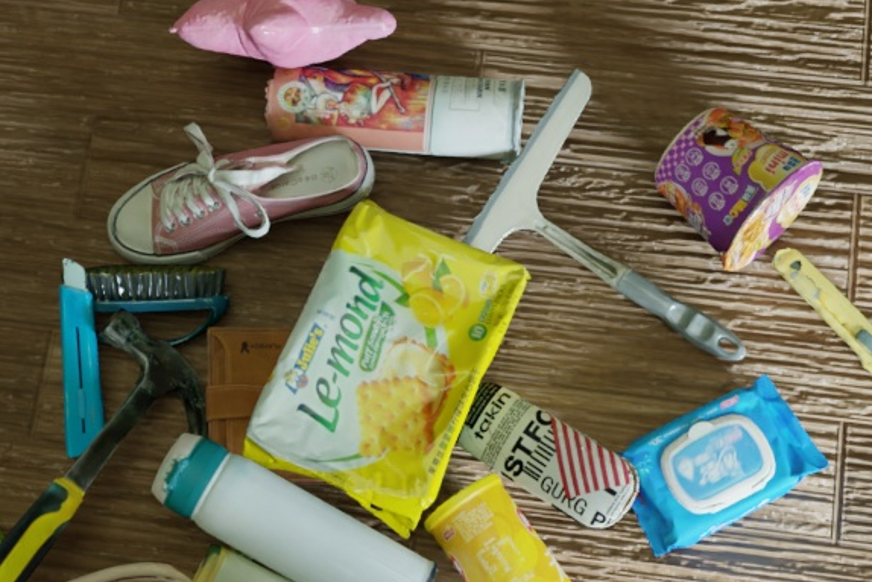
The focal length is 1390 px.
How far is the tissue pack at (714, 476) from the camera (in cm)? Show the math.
Edges: (633, 510), (799, 421)
True size across the view ~ 14.9 cm
Size in pixels = sqrt((799 - 633)**2 + (510 - 421)**2) = 188 px
Distance = focal length * true size / size in pixels = 1390 * 14.9 / 188 = 110.2 cm
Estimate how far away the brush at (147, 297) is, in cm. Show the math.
Edges: (90, 303), (228, 306)
True size across the view ~ 11.5 cm
Size in pixels = sqrt((228 - 90)**2 + (306 - 303)**2) = 138 px
Distance = focal length * true size / size in pixels = 1390 * 11.5 / 138 = 115.8 cm
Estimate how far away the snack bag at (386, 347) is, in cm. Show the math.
Edges: (437, 232), (328, 484)
True size across the view ~ 21.8 cm
Size in pixels = sqrt((437 - 328)**2 + (484 - 232)**2) = 275 px
Distance = focal length * true size / size in pixels = 1390 * 21.8 / 275 = 110.2 cm
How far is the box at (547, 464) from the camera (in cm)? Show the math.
Edges: (469, 411), (630, 507)
True size across the view ~ 14.8 cm
Size in pixels = sqrt((630 - 469)**2 + (507 - 411)**2) = 187 px
Distance = focal length * true size / size in pixels = 1390 * 14.8 / 187 = 110.0 cm
